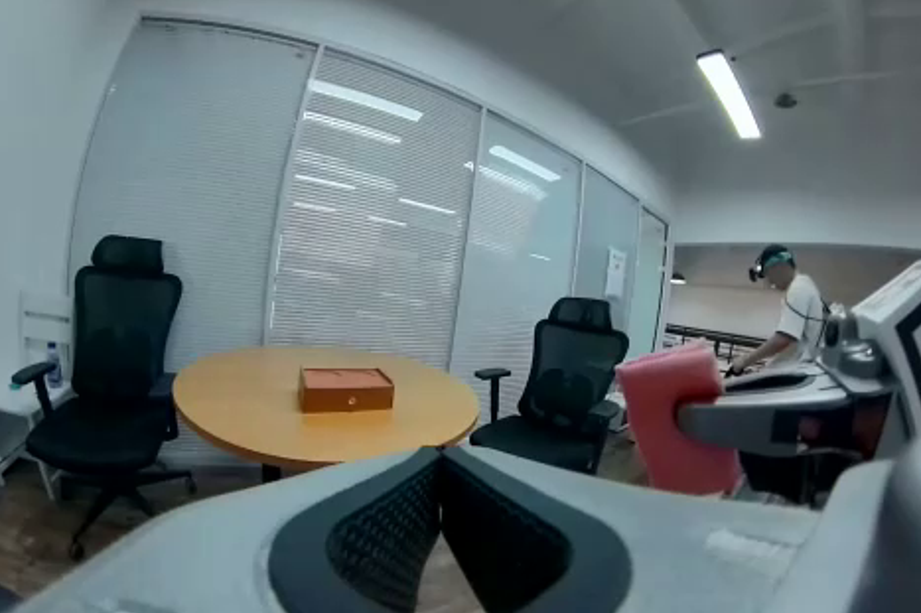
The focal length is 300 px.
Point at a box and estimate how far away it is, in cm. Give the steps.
Location: (346, 387)
Edge pixels: (300, 390), (393, 390)
Apparent span = 393 - 300 = 93 px
Actual span ≈ 25.1 cm
Depth = focal length · actual span / apparent span = 300 · 25.1 / 93 = 81.0 cm
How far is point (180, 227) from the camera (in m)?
1.17
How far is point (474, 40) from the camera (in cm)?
185.5
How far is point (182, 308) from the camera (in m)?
1.21
